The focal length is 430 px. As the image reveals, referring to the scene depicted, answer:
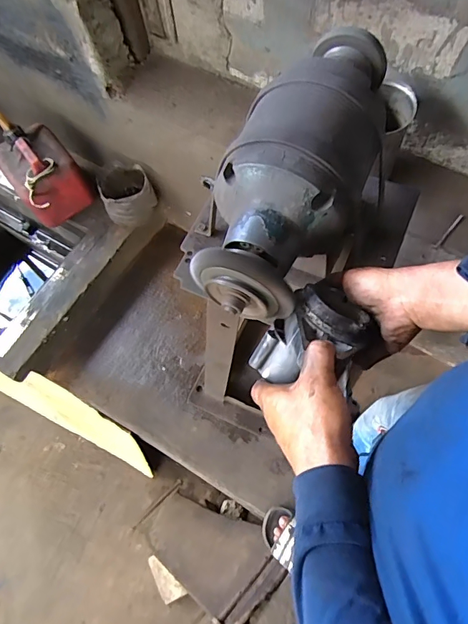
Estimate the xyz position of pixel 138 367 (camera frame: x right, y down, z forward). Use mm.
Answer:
(-306, 178, 1372)

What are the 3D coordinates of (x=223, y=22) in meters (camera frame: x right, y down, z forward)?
(-0.025, -0.659, 0.968)

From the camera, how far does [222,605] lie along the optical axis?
114.7 centimetres

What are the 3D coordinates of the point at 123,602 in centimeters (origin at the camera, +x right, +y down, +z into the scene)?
(-46.9, 123.1, 180.4)

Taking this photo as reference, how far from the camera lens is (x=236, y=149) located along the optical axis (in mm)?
463

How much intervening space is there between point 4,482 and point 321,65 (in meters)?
2.148

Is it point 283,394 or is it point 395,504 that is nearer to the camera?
point 395,504

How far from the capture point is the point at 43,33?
108.2 cm

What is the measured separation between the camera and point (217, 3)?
941mm

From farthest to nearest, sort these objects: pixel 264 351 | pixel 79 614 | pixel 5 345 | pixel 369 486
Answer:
pixel 79 614 > pixel 5 345 > pixel 264 351 > pixel 369 486

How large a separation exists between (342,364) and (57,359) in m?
1.124

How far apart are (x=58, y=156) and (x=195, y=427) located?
93.4 centimetres

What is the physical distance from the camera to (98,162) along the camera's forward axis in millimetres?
1507

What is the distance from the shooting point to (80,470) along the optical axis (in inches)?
78.85

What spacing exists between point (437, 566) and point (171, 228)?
144.3cm

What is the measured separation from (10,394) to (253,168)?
212.1 cm

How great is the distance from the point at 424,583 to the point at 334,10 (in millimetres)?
947

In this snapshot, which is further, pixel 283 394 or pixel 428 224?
pixel 428 224

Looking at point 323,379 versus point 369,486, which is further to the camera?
point 323,379

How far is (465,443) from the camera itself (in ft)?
0.795

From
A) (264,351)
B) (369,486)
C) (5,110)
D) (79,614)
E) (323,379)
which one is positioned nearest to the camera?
(369,486)

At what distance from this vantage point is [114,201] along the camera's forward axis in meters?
1.297

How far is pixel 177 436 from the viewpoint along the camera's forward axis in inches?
50.80
